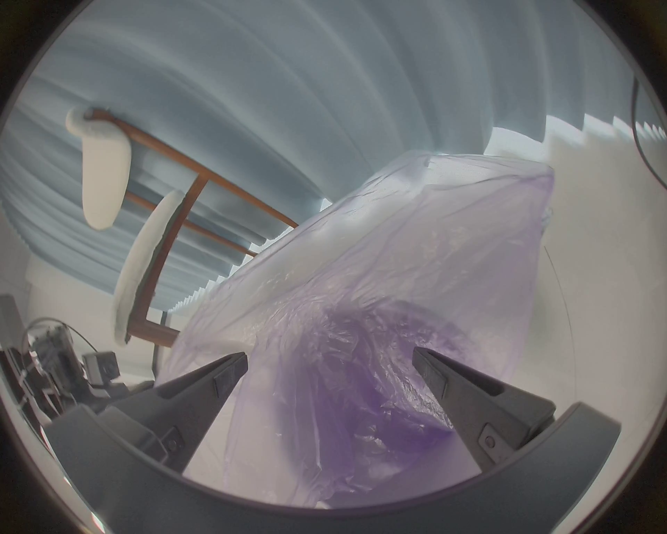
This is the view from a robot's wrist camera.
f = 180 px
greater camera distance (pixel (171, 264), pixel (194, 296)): Pixel (194, 296).
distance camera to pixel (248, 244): 75.6 centimeters.
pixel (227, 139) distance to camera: 34.5 centimeters.
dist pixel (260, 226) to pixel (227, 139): 34.4 centimeters.
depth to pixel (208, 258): 75.9 centimeters.
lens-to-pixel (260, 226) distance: 64.9 centimeters.
